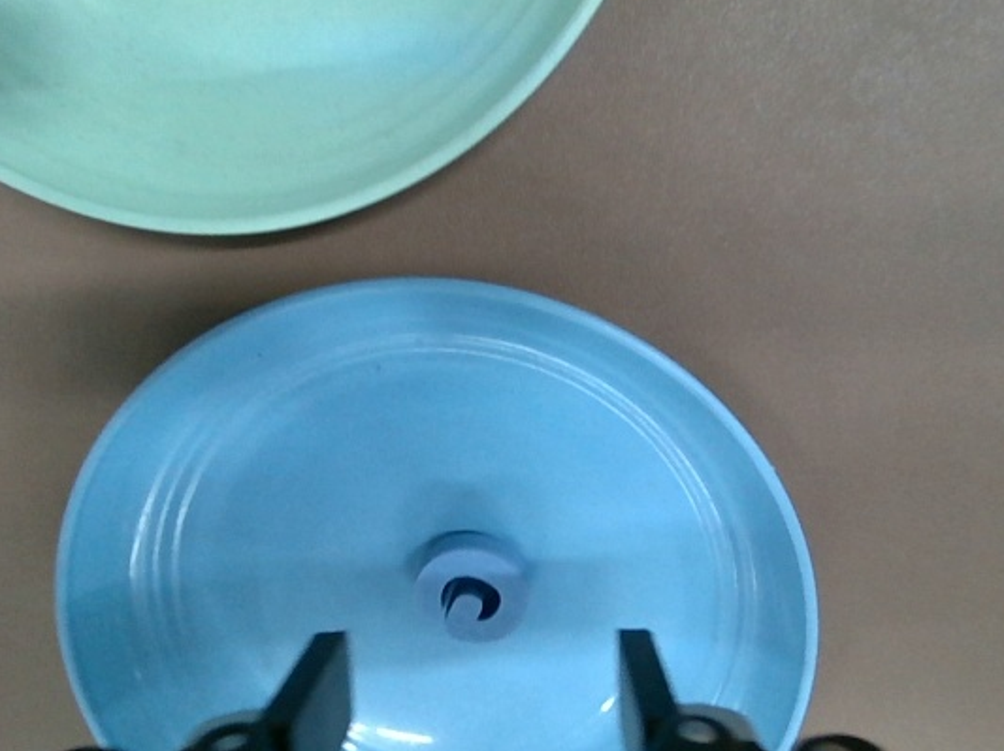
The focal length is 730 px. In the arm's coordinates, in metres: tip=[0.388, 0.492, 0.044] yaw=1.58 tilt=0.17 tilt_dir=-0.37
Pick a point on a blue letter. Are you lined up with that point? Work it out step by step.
Blue letter: pixel (469, 588)
Going straight down, the gripper lands at: (497, 587)
Error right in the picture: about -0.008 m
Error up in the picture: about -0.001 m
Picture right, in the arm's axes = (cos(yaw), sin(yaw)) = (cos(1.58), sin(1.58)) = (-0.009, 1.000)
Picture up, in the arm's axes = (-sin(yaw), cos(yaw)) = (-1.000, -0.009)
Move = error right * picture right + error up * picture up = -0.008 * (-0.009, 1.000) + (-0.001) * (-1.000, -0.009) = (0.001, -0.008) m
Goal = tip + move = (0.388, 0.492) + (0.001, -0.008) = (0.389, 0.484) m
Distance to move = sqrt(0.001^2 + (-0.008)^2) = 0.008 m
Lined up (within 0.02 m)? 0.008 < 0.02, so yes
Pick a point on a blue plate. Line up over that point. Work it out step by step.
Blue plate: pixel (262, 486)
Going straight down, the gripper lands at: (497, 587)
Error right in the picture: about -0.062 m
Error up in the picture: about 0.027 m
Picture right, in the arm's axes = (cos(yaw), sin(yaw)) = (cos(1.58), sin(1.58)) = (-0.009, 1.000)
Picture up, in the arm's axes = (-sin(yaw), cos(yaw)) = (-1.000, -0.009)
Move = error right * picture right + error up * picture up = -0.062 * (-0.009, 1.000) + 0.027 * (-1.000, -0.009) = (-0.026, -0.062) m
Goal = tip + move = (0.388, 0.492) + (-0.026, -0.062) = (0.362, 0.430) m
Distance to move = sqrt((-0.026)^2 + (-0.062)^2) = 0.067 m
Lined up already (within 0.02 m)? 0.067 >= 0.02, so no
